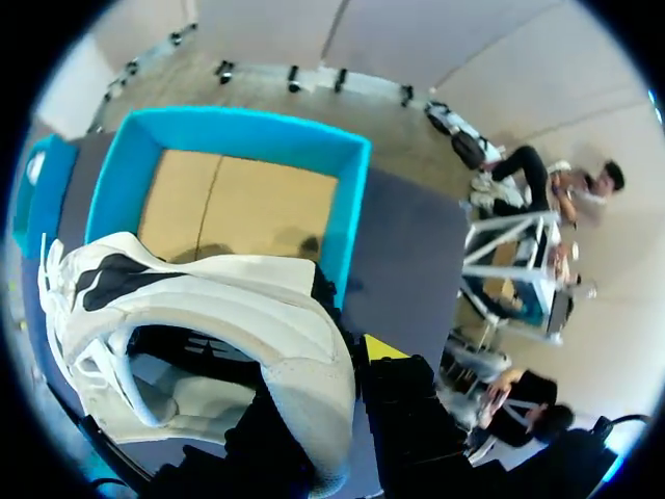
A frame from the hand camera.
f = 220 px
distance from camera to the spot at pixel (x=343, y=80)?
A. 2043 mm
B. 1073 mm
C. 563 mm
B.
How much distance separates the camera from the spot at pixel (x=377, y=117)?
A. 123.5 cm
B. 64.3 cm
A.
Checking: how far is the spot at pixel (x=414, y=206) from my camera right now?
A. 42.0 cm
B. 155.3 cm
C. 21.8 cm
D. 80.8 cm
A.
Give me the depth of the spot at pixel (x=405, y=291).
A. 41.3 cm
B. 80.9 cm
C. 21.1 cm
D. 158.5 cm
A.
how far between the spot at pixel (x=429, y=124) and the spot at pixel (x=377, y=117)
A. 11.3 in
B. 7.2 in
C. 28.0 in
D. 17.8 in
D.
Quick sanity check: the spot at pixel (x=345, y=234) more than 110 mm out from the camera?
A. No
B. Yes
B.
